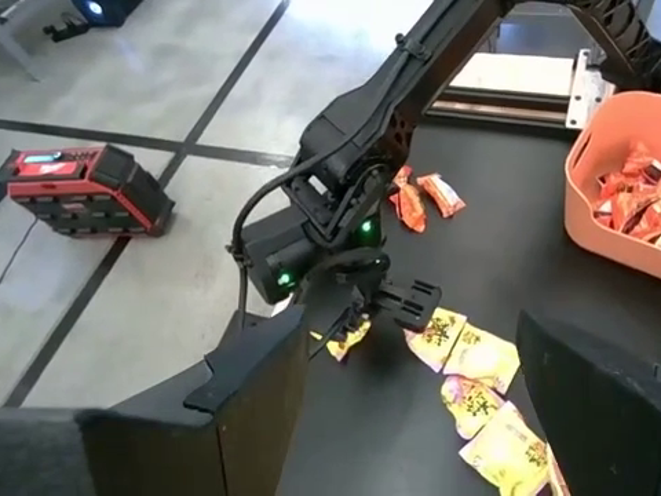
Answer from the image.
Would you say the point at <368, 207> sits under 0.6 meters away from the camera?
yes

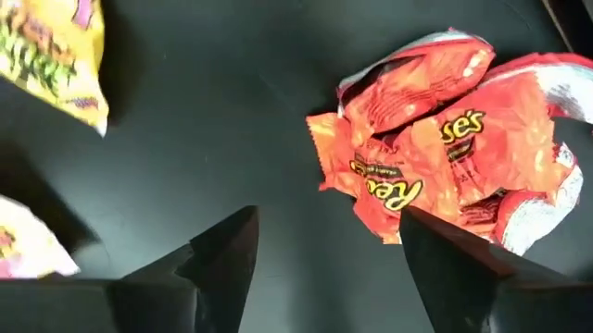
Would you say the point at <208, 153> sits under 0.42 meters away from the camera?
yes

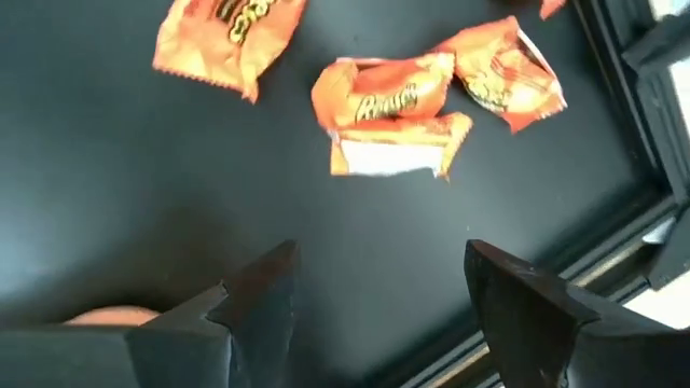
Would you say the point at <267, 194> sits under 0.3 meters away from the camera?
yes

